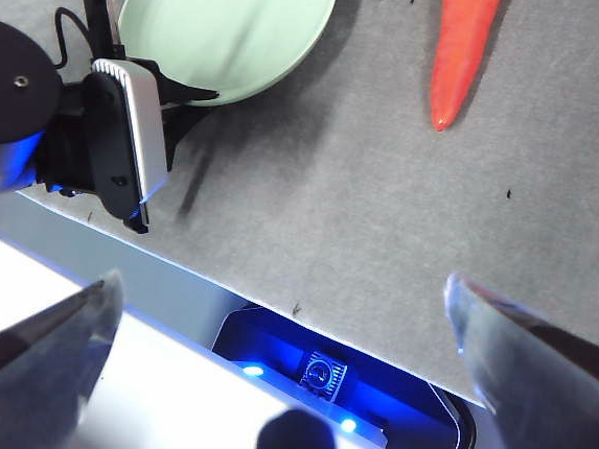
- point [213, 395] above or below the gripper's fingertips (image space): below
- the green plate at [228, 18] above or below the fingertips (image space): above
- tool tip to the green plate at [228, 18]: 34 centimeters
